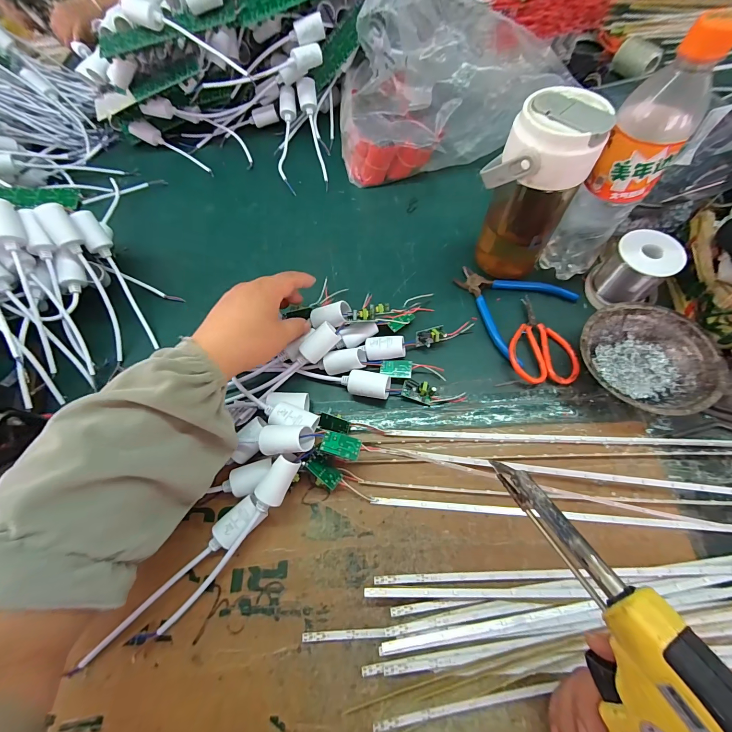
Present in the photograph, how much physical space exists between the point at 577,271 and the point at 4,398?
0.733 m

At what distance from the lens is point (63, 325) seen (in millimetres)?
389

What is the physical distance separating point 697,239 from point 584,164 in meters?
0.207

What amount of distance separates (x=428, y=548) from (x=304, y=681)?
0.145 metres

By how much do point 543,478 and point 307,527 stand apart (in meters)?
0.240

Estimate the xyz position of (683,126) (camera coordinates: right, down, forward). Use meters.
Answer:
(0.262, -0.197, 0.272)

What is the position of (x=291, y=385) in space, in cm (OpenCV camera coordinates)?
(-8.6, 2.3, 38.4)

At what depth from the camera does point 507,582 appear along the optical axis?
0.956ft

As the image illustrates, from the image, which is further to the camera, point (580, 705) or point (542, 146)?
point (542, 146)

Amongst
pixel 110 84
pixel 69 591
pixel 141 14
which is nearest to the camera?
pixel 69 591

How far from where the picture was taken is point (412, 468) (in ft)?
1.109

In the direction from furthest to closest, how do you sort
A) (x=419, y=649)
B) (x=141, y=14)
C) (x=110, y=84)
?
(x=110, y=84) → (x=141, y=14) → (x=419, y=649)

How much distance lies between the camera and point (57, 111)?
58.2 centimetres

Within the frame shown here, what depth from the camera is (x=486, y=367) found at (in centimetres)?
38.9

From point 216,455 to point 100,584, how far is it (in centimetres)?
10.5

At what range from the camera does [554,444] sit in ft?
1.109

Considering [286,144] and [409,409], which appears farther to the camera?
[286,144]

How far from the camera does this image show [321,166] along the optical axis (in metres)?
0.556

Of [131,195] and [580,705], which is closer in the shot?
[580,705]

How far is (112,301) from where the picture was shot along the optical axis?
0.417m

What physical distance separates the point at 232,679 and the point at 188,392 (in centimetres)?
24.1

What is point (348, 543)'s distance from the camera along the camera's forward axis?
31.1cm

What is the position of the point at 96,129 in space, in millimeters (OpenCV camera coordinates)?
(-509, -447, 622)
